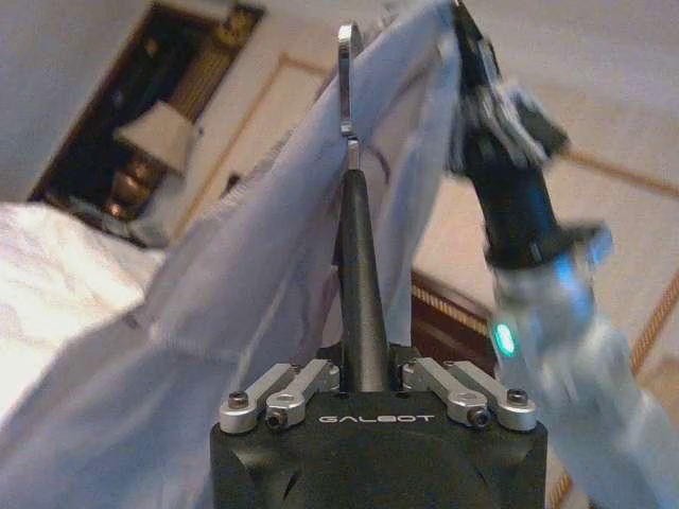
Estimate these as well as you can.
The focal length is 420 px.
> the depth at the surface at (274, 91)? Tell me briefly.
2.58 m from the camera.
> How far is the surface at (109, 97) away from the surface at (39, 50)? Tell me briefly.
Close to 0.50 m.
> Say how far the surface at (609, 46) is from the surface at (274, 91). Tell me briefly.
Just about 1.77 m.
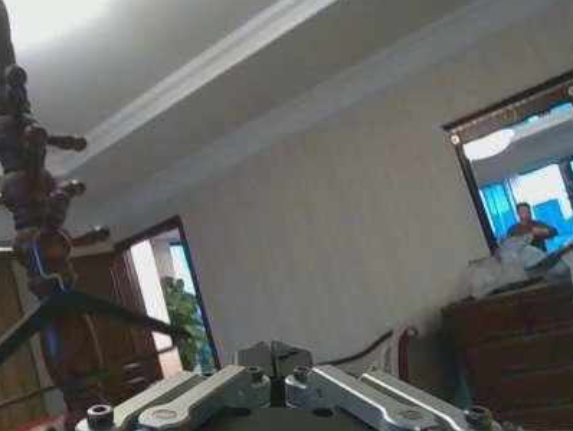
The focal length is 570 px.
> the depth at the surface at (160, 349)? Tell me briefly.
5.23 m from the camera.
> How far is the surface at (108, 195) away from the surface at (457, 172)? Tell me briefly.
Close to 3.04 m.
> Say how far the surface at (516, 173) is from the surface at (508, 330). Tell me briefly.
Just about 0.93 m.
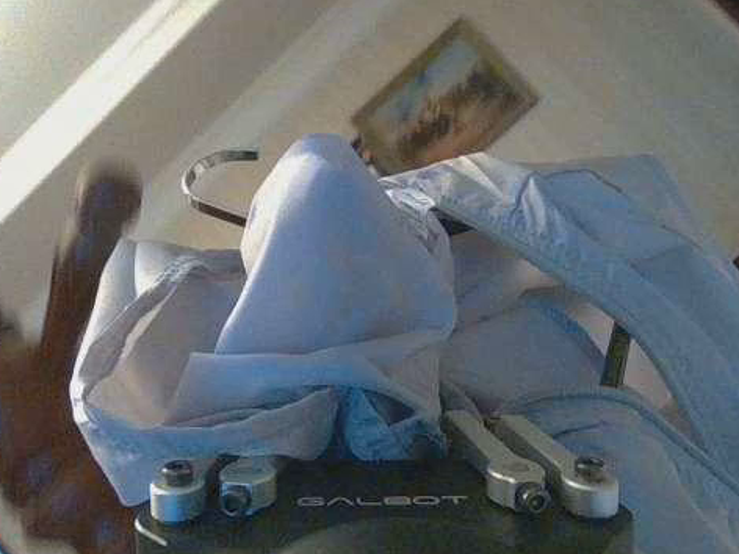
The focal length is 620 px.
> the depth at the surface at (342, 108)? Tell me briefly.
3.15 m from the camera.
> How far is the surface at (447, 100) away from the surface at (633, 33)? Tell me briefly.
Close to 0.96 m.
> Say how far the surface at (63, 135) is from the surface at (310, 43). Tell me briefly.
Just about 1.38 m.
